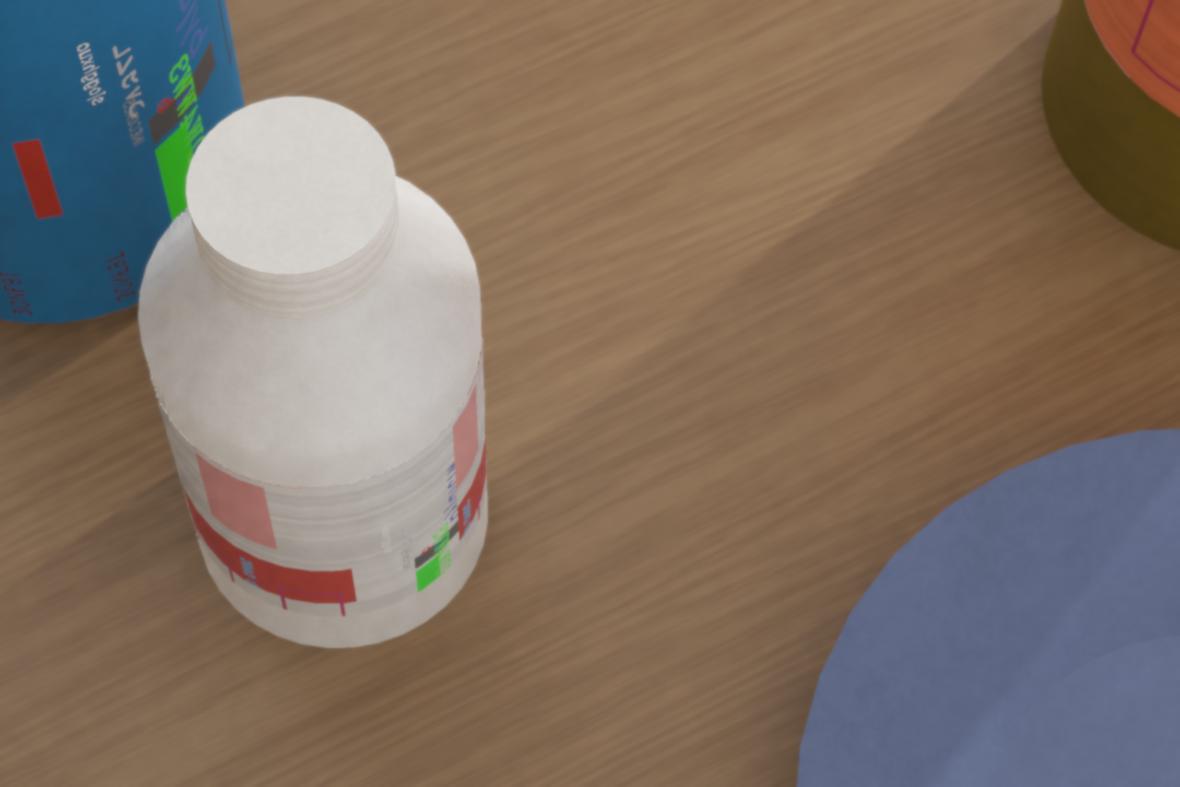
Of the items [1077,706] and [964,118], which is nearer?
[1077,706]

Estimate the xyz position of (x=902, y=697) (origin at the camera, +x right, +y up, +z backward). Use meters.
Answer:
(0.054, -0.052, -0.435)

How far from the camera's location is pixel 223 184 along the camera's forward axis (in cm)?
36.3

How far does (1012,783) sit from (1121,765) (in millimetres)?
20

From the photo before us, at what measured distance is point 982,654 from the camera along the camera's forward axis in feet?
1.453

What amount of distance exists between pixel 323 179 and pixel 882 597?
133 mm

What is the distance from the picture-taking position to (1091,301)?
1.600ft

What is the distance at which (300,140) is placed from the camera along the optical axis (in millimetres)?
367

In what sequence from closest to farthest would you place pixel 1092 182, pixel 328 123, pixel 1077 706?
1. pixel 328 123
2. pixel 1077 706
3. pixel 1092 182

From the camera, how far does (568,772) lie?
44.2cm

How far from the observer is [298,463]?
1.261 ft

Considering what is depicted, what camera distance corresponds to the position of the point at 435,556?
434mm

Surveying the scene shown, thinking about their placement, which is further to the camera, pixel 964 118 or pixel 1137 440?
pixel 964 118

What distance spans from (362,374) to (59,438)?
4.48 inches

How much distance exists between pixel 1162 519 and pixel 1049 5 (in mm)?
123

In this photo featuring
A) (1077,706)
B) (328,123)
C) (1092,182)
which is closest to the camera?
(328,123)

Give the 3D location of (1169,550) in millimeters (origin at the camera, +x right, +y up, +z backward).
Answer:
(103, -28, -452)

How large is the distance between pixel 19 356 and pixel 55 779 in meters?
0.084

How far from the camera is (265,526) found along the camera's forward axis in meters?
0.408

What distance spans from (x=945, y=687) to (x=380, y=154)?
0.477ft

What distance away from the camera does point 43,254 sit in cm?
45.3

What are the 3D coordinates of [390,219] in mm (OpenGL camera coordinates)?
(-29, 25, -363)

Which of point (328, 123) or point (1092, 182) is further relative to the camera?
point (1092, 182)
